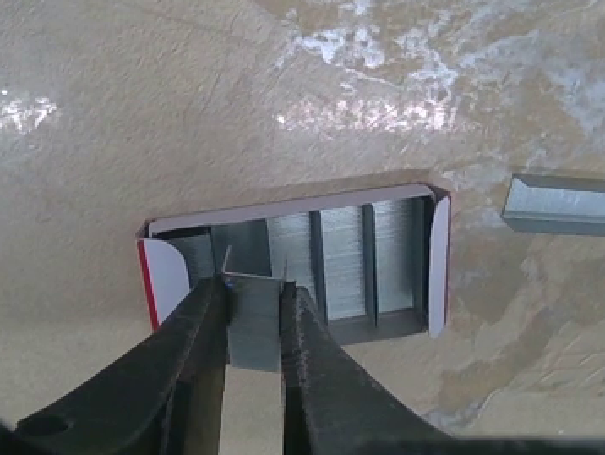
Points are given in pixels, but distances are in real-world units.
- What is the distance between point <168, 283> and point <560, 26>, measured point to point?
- The straight-line distance between point <168, 283> and point <560, 26> is 10.9 centimeters.
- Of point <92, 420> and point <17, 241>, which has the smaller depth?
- Looking at point <92, 420> and point <17, 241>, the camera sits closer to point <92, 420>.
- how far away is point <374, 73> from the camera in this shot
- The estimated depth of point <374, 73> from the camera is 14.9 centimeters.
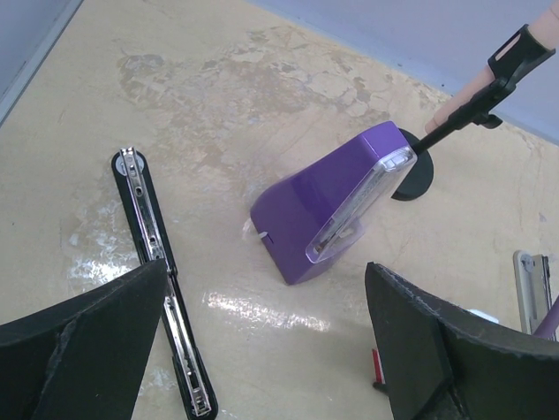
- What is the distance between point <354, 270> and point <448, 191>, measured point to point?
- The straight-line distance between point <354, 270> and point <448, 191> is 21.9 centimeters.
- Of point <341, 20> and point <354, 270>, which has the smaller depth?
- Looking at point <341, 20> and point <354, 270>, the camera sits closer to point <354, 270>.
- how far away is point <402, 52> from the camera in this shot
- The estimated depth of point <402, 52> from the camera is 59.3 centimeters.
